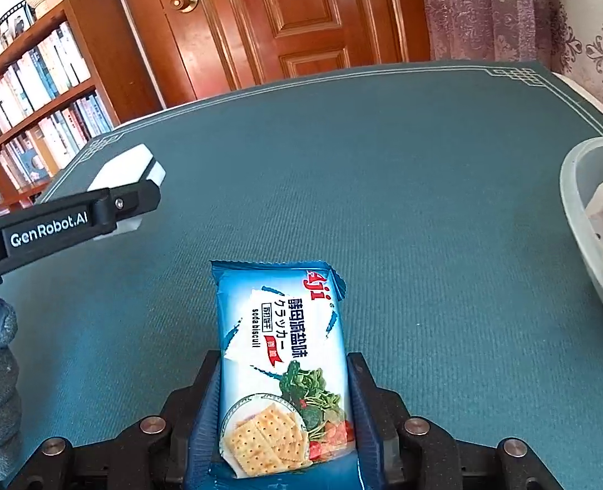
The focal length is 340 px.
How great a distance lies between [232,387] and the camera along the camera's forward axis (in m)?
0.102

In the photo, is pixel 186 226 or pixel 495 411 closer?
pixel 495 411

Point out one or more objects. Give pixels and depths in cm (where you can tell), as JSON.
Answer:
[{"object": "table", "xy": [394, 161], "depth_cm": 25.5}, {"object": "bowl", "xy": [582, 182]}, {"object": "white block", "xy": [126, 166], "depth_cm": 19.0}]

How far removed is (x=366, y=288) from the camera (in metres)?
0.176

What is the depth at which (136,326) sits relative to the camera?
19.0 centimetres

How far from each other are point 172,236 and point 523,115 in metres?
0.349

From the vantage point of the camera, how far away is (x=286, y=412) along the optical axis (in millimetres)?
95

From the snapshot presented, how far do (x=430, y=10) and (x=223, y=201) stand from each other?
0.594m

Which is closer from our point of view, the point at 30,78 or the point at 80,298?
the point at 80,298

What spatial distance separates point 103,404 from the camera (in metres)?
0.153

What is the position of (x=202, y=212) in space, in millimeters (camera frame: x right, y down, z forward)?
(-77, -27, 262)

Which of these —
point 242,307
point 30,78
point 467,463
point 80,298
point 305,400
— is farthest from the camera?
point 30,78

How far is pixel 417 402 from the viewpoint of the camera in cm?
12.7

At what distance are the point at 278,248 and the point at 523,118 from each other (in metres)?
0.275

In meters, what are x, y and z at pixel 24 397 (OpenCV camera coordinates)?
(-0.194, 0.103, 0.163)

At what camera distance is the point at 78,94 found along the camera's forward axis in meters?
0.825

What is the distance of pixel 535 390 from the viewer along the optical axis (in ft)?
0.374
